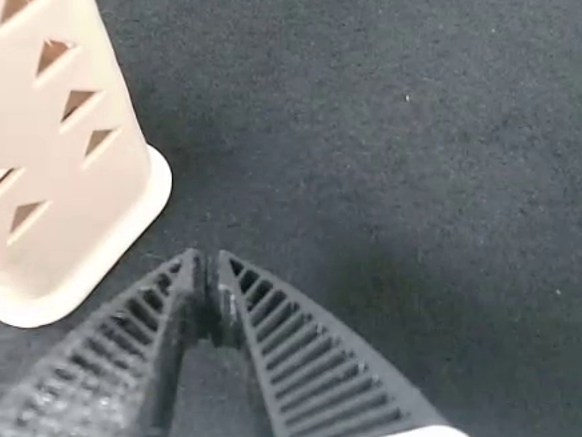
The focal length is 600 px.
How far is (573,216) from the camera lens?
0.187 m

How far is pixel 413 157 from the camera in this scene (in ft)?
0.647

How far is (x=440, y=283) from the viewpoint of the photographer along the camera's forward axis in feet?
0.584

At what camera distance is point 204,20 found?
0.746ft

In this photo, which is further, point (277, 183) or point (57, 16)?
point (277, 183)

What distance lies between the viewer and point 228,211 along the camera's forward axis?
7.47 inches

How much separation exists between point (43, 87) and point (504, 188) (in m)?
0.137

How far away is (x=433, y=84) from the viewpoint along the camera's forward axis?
210mm

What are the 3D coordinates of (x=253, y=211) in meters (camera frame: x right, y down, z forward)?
(-0.012, -0.002, 0.190)

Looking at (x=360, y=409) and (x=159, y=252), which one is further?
(x=159, y=252)

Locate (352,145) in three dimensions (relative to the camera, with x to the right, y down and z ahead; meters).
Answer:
(0.020, -0.024, 0.200)

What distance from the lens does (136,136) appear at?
0.550 ft

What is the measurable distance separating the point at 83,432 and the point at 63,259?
9.1 centimetres

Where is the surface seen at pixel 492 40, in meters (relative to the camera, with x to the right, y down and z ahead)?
(0.072, -0.064, 0.219)

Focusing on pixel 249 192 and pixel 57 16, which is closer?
pixel 57 16

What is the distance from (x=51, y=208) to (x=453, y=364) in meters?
0.113

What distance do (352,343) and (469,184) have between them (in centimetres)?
10.6

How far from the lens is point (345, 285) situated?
0.178 meters

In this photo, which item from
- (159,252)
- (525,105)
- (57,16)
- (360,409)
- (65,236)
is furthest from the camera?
(525,105)

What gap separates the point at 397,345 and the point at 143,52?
138 millimetres

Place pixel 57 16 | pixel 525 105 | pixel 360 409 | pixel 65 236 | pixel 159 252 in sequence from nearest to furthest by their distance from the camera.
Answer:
1. pixel 360 409
2. pixel 57 16
3. pixel 65 236
4. pixel 159 252
5. pixel 525 105

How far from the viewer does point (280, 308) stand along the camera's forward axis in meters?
0.114
